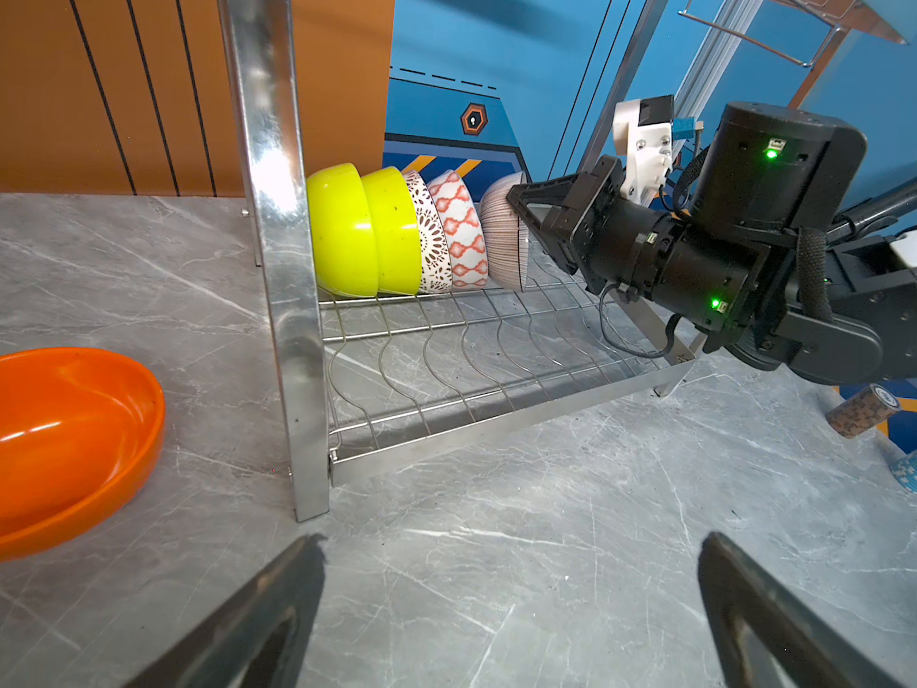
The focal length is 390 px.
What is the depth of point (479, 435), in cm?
28.0
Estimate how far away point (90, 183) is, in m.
0.411
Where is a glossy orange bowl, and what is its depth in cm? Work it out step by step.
Position in the image: (65, 407)
Edge pixels: (68, 347), (68, 539)
Span in the image = 539 - 347 = 192 px
True span ≈ 10.7 cm
Distance = focal length × true span / span in the image = 390 × 10.7 / 192 = 21.7 cm
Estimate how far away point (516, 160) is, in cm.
68.2
